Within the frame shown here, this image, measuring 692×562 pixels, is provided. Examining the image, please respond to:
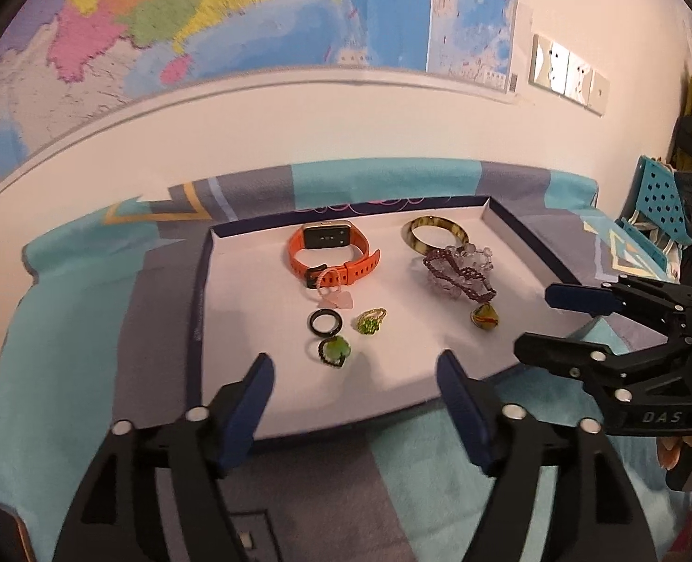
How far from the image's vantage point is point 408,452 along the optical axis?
132 millimetres

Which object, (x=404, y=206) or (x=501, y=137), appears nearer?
(x=404, y=206)

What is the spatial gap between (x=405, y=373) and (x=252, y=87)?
0.296 meters

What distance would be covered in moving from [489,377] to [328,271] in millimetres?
129

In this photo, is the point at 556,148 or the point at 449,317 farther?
the point at 556,148

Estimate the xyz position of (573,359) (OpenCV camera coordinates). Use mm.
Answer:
(104, 36, 97)

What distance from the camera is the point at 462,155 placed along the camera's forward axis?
342mm

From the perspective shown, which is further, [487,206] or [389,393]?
[487,206]

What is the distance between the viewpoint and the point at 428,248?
0.244m

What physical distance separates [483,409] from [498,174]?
38.9 centimetres

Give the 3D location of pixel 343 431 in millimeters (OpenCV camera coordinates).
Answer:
(-2, 73, 126)

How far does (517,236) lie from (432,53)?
234 millimetres

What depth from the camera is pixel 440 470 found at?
12.4cm

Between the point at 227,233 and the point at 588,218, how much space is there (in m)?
0.528

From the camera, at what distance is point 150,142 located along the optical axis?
0.764ft

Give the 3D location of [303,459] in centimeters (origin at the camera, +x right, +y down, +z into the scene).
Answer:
(-2.3, 9.5, 12.9)

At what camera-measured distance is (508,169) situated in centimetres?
35.6

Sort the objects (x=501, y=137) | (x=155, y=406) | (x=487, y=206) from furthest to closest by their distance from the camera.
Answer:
(x=501, y=137) → (x=487, y=206) → (x=155, y=406)

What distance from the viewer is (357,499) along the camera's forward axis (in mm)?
114

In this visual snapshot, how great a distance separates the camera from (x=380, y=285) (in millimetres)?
222

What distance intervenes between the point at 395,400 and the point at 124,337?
20.8 centimetres

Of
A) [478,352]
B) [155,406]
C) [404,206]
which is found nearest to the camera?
[155,406]

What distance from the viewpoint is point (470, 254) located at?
240 millimetres
